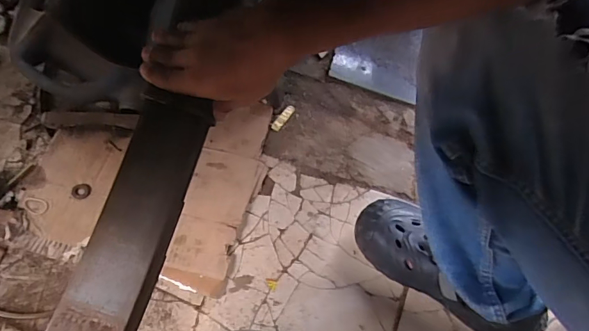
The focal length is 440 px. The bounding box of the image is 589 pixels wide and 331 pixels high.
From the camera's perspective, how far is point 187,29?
1.422 ft

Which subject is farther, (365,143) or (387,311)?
(365,143)

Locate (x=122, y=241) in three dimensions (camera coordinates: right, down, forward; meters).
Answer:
(-0.158, 0.070, 0.386)

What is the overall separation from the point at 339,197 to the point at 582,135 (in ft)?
1.37

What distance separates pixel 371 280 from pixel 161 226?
14.41 inches

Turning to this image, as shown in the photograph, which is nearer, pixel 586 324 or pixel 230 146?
pixel 586 324

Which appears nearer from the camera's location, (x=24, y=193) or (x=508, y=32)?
(x=508, y=32)

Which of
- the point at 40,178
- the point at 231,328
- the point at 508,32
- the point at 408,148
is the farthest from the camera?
the point at 408,148

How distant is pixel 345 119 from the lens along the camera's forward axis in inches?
31.76

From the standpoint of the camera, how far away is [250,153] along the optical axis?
0.76m

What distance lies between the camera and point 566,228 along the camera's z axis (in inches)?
14.30

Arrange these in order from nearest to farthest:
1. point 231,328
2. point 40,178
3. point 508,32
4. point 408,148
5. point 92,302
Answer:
point 508,32 → point 92,302 → point 231,328 → point 40,178 → point 408,148

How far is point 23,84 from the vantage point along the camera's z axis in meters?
0.74

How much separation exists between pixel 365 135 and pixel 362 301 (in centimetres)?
30.2

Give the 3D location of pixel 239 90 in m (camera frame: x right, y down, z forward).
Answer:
(-0.046, -0.061, 0.368)

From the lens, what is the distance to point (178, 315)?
60.2 cm

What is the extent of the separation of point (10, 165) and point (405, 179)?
2.112 ft

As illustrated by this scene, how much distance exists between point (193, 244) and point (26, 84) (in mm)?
414

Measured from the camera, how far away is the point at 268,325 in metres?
0.61

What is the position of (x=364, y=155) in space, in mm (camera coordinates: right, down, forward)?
(119, -14, 766)

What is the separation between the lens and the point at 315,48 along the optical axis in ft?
1.13

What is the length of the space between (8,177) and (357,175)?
56.6 centimetres

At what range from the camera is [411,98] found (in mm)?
841
